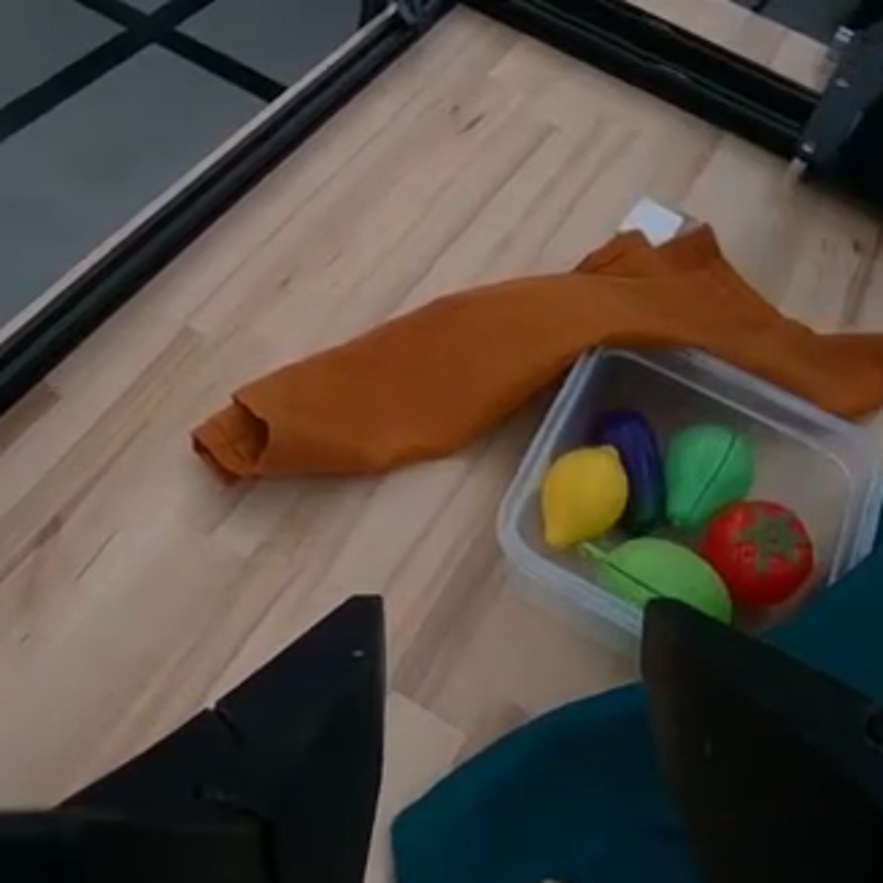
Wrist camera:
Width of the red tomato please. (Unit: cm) Around 5.2 centimetres.
